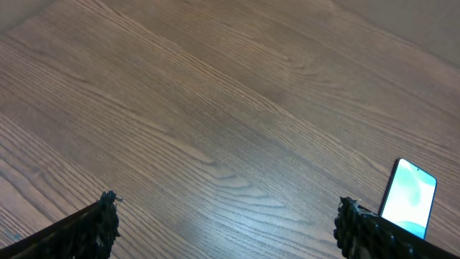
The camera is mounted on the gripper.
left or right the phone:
right
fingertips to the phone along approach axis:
0.226 meters
